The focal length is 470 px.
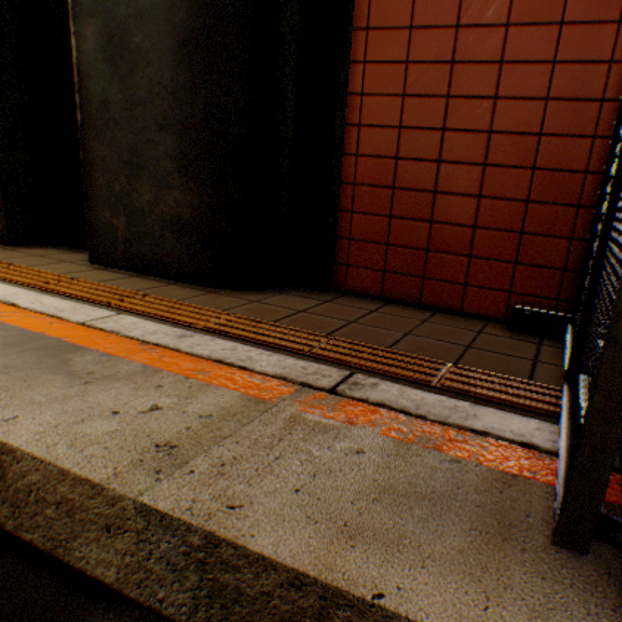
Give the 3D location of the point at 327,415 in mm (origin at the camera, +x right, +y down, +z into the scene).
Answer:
(64, 377, 1664)

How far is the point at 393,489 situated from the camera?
1.26 meters

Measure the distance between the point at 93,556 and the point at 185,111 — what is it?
105 inches

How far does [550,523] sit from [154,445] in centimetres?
113

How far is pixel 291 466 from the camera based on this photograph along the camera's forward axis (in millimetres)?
1356

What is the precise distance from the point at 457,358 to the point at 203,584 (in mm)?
1569

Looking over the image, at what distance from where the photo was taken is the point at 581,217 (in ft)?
8.70

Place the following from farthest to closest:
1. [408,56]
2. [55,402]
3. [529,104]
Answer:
[408,56]
[529,104]
[55,402]

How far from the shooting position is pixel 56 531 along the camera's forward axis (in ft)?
4.64

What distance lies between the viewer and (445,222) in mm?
3055

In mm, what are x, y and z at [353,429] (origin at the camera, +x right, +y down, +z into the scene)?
(151, 405, 1578)

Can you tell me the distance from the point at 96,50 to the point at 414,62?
6.97 ft

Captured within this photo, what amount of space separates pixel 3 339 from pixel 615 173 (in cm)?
256

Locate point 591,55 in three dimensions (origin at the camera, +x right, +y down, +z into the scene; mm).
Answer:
(1533, -1385, 2494)

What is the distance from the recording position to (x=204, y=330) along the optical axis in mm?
2477

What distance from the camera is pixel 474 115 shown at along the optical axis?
9.35ft

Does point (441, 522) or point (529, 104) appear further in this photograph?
point (529, 104)

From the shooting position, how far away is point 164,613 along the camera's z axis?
1252 mm

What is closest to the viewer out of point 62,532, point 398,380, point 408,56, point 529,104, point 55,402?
point 62,532

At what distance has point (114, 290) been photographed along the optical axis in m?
3.13

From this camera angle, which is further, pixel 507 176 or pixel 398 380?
pixel 507 176

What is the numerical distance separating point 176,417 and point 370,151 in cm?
231

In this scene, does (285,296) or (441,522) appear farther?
(285,296)
